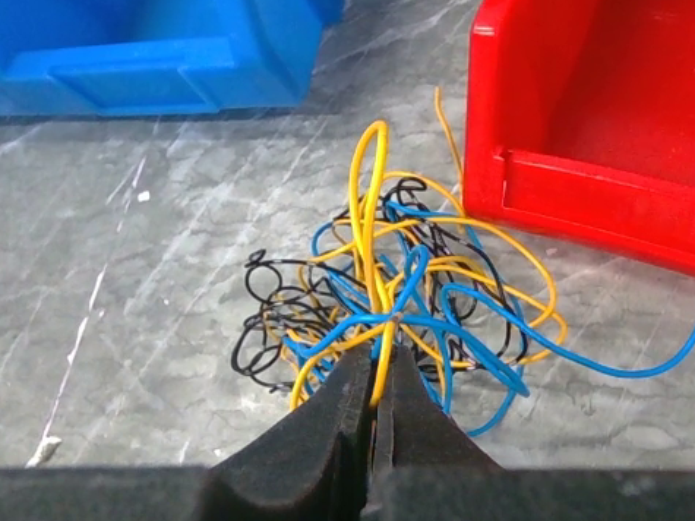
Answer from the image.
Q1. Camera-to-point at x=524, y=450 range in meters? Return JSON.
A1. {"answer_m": 0.219}

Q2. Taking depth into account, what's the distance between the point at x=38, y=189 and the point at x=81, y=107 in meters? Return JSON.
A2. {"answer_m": 0.063}

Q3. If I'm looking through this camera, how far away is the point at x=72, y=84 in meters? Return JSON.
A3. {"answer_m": 0.302}

